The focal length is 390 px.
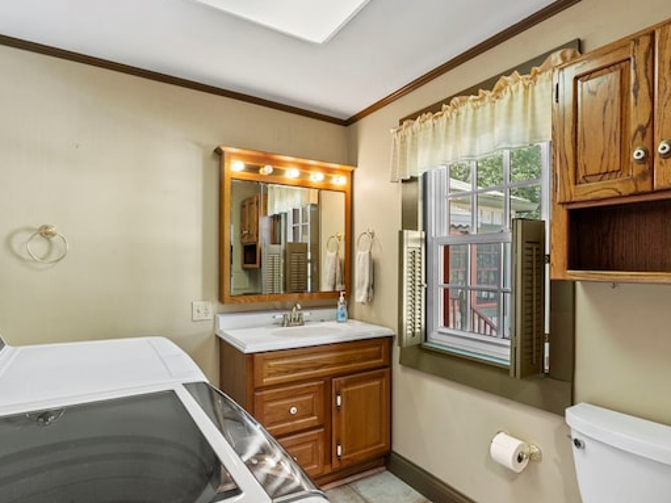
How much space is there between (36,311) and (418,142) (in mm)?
2210

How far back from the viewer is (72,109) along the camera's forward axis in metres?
2.11

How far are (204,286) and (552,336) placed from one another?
75.3 inches

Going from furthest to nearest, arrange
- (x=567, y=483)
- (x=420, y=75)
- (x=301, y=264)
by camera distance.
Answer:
(x=301, y=264), (x=420, y=75), (x=567, y=483)

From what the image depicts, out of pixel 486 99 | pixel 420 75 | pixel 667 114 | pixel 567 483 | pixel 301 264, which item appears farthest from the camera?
pixel 301 264

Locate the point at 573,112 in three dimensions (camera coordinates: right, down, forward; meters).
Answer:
(0.82, -0.48, 1.36)

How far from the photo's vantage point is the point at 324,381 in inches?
89.7

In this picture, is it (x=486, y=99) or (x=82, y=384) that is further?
(x=486, y=99)

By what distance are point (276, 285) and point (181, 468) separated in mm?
1927

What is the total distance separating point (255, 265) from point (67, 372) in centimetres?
138

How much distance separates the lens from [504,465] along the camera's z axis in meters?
1.71

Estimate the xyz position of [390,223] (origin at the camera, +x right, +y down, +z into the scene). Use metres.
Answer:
(0.36, -0.18, 2.57)

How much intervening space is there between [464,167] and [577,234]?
2.76 feet

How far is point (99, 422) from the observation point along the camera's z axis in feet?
3.12

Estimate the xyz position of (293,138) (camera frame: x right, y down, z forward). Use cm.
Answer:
(-30, -79, 280)

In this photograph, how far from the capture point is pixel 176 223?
2.38m

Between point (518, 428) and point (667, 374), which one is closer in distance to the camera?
point (667, 374)

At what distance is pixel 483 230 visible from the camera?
2095mm

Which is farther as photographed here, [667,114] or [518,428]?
[518,428]

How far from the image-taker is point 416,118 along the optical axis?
7.59ft

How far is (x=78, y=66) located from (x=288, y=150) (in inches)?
49.3

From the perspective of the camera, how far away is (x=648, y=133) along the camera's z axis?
117cm

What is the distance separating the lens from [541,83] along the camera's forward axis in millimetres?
1655
